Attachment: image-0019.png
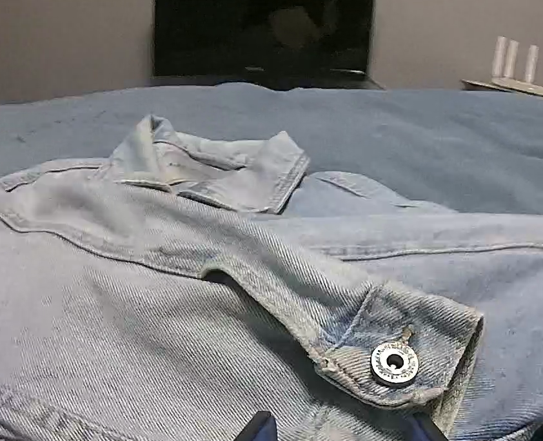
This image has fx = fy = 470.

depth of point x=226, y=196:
37 centimeters.
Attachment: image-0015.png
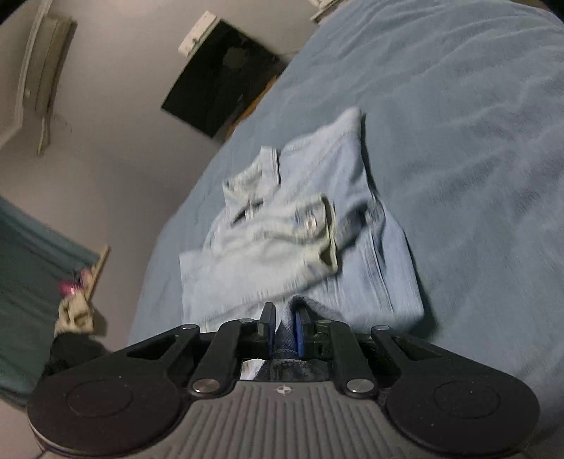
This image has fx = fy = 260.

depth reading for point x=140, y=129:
174 centimeters.
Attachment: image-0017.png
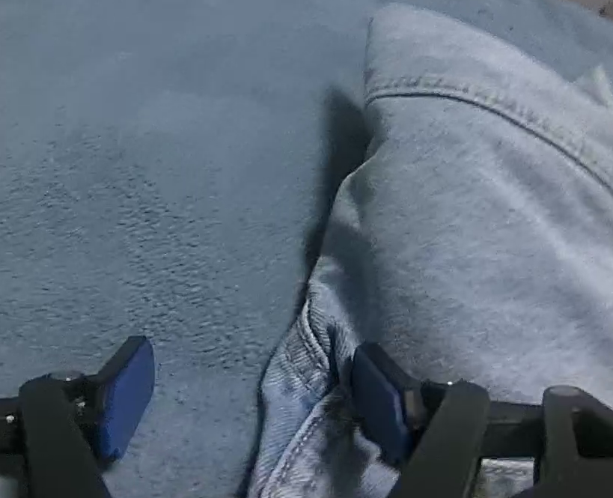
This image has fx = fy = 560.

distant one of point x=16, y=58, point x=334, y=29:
Point x=334, y=29.
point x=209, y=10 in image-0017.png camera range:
32 centimeters.
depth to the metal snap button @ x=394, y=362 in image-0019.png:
14 centimeters.
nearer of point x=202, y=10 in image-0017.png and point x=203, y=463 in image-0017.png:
Point x=203, y=463 in image-0017.png.
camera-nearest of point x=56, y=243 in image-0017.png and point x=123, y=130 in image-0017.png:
Point x=56, y=243 in image-0017.png.
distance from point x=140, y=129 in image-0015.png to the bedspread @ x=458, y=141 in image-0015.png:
221 centimeters.
